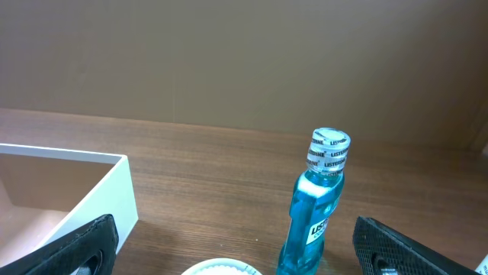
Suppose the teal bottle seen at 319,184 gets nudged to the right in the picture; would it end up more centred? No.
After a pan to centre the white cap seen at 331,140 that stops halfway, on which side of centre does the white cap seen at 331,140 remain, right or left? Right.
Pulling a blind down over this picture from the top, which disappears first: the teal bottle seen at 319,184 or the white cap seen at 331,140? The white cap.
